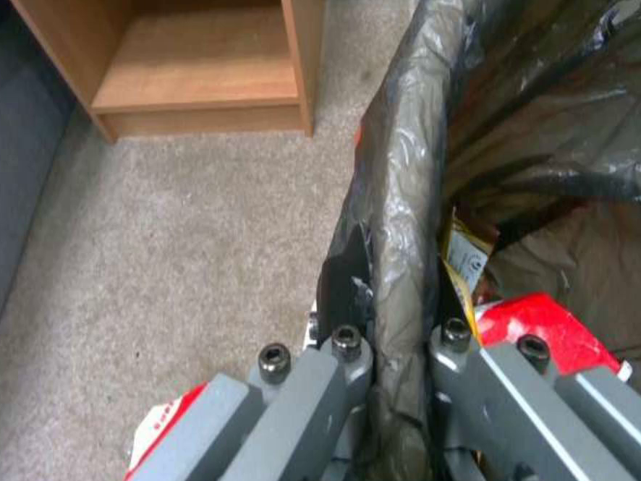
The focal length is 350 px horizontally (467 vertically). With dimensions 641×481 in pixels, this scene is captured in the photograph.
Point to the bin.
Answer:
(398, 203)

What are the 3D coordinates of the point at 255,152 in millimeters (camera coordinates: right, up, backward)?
(-115, 117, -639)

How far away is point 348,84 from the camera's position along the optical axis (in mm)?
682

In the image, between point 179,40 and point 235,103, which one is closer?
point 235,103

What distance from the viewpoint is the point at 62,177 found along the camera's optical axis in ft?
2.20

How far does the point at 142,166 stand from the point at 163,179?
0.05 meters

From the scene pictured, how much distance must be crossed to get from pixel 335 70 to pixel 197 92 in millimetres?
263

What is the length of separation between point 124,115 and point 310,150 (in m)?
0.35

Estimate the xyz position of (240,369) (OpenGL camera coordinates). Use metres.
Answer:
(-0.110, -0.134, -0.486)

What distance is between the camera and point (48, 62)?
0.68m

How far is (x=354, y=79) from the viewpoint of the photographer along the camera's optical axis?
2.255 feet

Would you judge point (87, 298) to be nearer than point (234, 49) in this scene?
Yes

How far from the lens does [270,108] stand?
62.5 centimetres

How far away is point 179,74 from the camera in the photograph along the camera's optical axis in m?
0.65

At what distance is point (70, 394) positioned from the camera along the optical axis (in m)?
0.50

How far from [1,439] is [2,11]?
1.624ft

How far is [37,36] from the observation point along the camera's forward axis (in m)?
0.55

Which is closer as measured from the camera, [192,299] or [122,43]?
[192,299]
